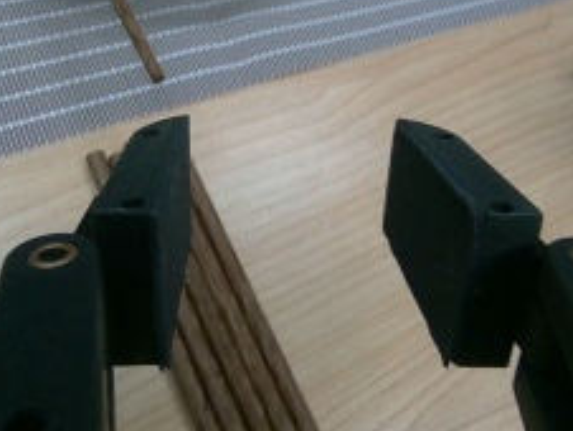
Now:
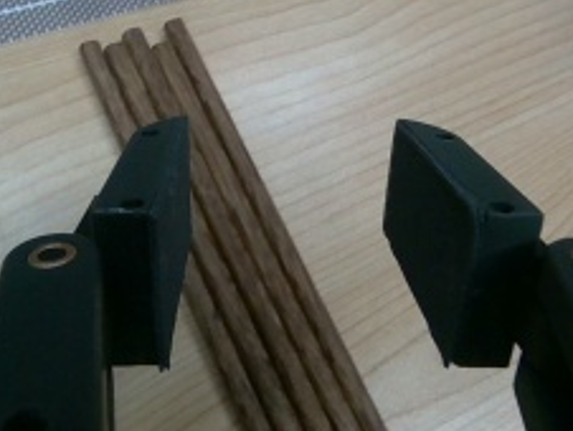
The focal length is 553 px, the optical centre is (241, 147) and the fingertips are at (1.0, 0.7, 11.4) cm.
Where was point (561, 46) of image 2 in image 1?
[516, 144]
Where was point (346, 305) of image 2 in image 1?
[321, 394]
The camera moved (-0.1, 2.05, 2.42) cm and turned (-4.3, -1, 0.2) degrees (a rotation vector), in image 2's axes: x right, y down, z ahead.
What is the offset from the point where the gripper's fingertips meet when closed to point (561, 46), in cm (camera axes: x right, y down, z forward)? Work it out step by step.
In image 1: (516, 144)
Lens distortion: small
Corrected for the turn = (516, 144) rotated by (4.3, 1, -0.2) degrees = (529, 101)
Disparity in y = 101 − 46 = 55 px
Pixels from centre = 101 − 147 = -46 px
Depth = (focal length × move down − pixels from centre × move ahead) ÷ disparity = (553 × 2.05 − (-46) × 2.42) ÷ 55 = (1133.65 − (-111.32)) ÷ 55 = 1244.97 ÷ 55 = 22.6 cm
Right of the camera ≈ 13.3 cm
Down from the camera ≈ -4.1 cm
From the fingertips = (right, down, depth) − fingertips = (13.3, -4.1, 22.6) − (1.0, 0.7, 11.4) = (12.3, -4.8, 11.2) cm
Between the fingers? no
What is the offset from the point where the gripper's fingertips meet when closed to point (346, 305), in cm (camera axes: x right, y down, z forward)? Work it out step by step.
In image 1: (321, 394)
Lens distortion: small
Corrected for the turn = (321, 394) rotated by (4.3, 1, -0.2) degrees = (329, 346)
Disparity in y = 346 − 305 = 41 px
Pixels from centre = 346 − 147 = 199 px
Depth = (focal length × move down − pixels from centre × move ahead) ÷ disparity = (553 × 2.05 − 199 × 2.42) ÷ 41 = (1133.65 − 481.58) ÷ 41 = 652.07 ÷ 41 = 15.9 cm
Right of the camera = (x − centre x) × depth ÷ focal length = (346 − 241) × 15.9 ÷ 553 = 3.0 cm
Down from the camera = (y − centre y) × depth ÷ focal length = (305 − 147) × 15.9 ÷ 553 = 4.5 cm
From the fingertips = (right, down, depth) − fingertips = (3.0, 4.5, 15.9) − (1.0, 0.7, 11.4) = (2.0, 3.8, 4.5) cm
Between the fingers? no
